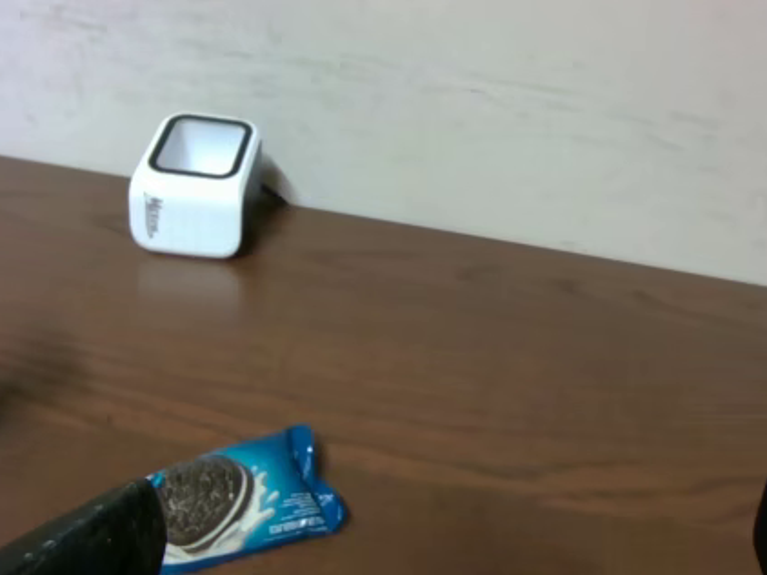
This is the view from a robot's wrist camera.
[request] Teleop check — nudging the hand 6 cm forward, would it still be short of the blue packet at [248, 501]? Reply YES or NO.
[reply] YES.
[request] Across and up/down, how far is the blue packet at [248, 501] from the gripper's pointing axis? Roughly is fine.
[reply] Go 4 in to the left and 4 in down.
